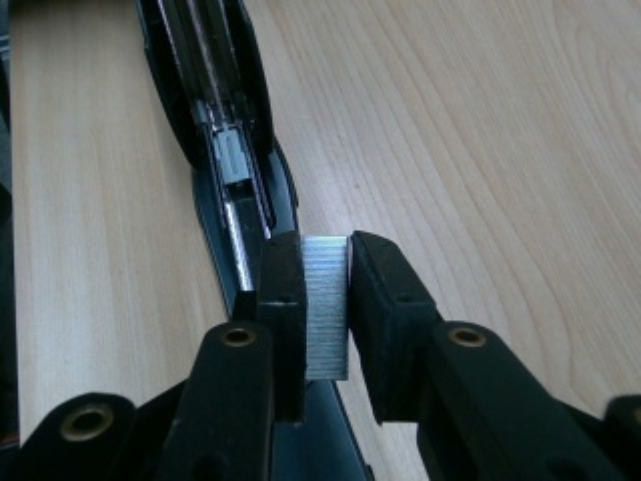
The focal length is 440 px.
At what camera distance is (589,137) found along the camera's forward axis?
0.25 metres

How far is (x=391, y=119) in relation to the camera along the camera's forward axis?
0.26m

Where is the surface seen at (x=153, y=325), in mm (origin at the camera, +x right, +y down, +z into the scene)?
(-84, 43, 213)

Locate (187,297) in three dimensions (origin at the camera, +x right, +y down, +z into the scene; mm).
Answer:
(-68, 29, 219)

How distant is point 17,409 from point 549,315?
31.8 centimetres

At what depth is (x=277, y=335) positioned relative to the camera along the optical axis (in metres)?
0.08

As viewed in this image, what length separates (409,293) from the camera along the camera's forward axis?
0.255ft

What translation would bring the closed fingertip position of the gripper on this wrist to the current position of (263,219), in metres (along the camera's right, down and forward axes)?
(-0.026, -0.016, 0.078)

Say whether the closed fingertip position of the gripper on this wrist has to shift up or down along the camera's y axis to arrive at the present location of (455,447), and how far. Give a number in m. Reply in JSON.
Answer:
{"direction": "down", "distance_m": 0.024}

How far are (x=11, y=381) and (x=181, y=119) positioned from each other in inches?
8.65

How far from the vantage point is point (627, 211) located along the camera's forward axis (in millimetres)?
234

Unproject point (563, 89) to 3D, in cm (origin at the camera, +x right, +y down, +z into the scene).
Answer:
(14.2, -8.9, 26.5)

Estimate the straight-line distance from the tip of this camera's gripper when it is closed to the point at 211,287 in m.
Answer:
0.12

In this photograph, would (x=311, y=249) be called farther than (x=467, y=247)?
No

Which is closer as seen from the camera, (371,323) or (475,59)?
(371,323)

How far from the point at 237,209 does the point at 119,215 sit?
88mm

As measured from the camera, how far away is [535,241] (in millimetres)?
229

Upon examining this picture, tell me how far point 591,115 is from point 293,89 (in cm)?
17.2

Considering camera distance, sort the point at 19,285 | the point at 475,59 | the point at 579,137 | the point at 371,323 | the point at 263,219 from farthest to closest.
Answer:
the point at 475,59
the point at 579,137
the point at 19,285
the point at 263,219
the point at 371,323

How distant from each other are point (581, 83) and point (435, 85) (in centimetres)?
8.4

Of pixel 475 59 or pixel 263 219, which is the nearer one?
pixel 263 219

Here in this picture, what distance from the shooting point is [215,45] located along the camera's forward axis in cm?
19.8

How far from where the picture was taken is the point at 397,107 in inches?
10.33

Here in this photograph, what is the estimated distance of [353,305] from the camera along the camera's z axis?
9.9 centimetres

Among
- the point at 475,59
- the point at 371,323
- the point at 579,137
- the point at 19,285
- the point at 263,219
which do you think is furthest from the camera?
the point at 475,59

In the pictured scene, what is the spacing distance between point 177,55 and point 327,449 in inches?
7.22

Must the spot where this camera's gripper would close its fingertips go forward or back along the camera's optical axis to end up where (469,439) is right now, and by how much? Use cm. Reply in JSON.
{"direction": "back", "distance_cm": 5.6}
